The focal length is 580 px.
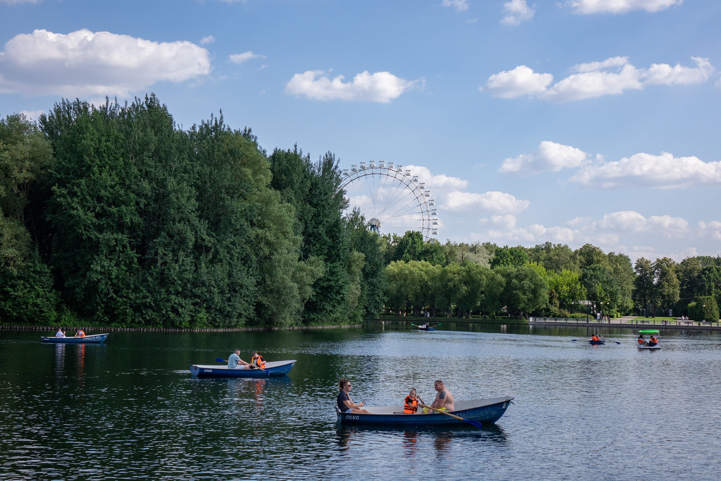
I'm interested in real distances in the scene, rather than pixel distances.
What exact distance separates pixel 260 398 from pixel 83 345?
25.4m

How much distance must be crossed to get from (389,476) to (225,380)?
58.6 ft

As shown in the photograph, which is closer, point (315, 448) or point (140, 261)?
point (315, 448)

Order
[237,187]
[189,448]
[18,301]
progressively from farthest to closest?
1. [237,187]
2. [18,301]
3. [189,448]

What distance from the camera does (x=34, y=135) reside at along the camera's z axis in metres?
59.2

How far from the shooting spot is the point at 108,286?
189 ft

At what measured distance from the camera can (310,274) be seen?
7469 cm

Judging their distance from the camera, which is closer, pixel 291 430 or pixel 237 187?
pixel 291 430

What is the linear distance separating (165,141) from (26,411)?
4541cm

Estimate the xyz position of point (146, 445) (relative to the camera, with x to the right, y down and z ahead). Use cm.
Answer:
(-650, 621, 1762)

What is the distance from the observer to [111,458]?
1619cm

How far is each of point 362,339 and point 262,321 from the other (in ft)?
47.8

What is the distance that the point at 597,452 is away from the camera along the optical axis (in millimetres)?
18672

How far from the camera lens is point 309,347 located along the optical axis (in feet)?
169

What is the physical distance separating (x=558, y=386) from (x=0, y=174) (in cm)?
5340

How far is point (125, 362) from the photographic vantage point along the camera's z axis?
116 ft

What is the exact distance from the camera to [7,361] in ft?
111

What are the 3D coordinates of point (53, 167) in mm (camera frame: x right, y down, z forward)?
(-30603, -7221, 57781)

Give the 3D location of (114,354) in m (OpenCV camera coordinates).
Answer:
(-16.82, 7.77, 39.69)

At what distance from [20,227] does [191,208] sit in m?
16.2

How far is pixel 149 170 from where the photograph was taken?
198 ft

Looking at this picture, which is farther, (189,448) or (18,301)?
(18,301)

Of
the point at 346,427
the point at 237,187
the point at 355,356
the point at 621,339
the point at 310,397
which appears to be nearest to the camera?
the point at 346,427
